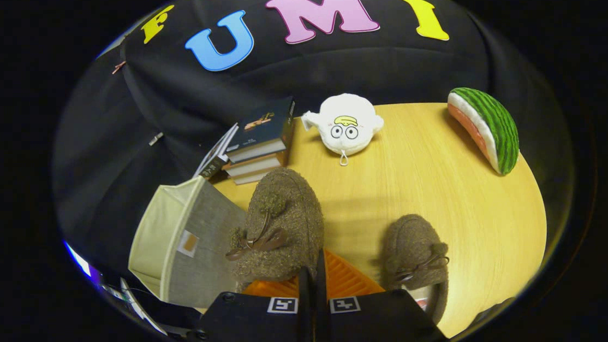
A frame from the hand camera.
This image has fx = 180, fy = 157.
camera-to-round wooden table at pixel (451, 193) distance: 24.7 centimeters.
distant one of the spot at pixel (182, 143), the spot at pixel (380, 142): The spot at pixel (182, 143).
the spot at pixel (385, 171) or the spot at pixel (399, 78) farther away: The spot at pixel (399, 78).
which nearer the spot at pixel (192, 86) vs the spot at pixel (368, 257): The spot at pixel (368, 257).
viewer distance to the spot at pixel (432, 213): 24.2 centimeters.
